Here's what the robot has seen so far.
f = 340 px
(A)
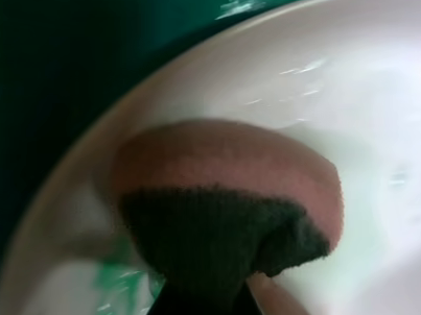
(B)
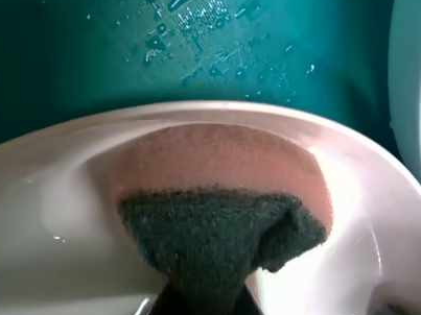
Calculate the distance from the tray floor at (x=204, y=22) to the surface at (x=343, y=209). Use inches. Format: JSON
{"value_in": 2.9}

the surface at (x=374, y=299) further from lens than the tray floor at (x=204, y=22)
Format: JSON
{"value": true}

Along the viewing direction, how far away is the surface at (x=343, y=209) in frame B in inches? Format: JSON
{"value_in": 4.3}

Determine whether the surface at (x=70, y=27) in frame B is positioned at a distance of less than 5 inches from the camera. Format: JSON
{"value": true}

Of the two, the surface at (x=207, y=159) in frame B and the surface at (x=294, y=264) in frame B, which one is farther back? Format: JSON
{"value": "surface at (x=294, y=264) in frame B"}

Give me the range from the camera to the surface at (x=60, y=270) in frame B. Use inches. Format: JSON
{"value_in": 3.3}

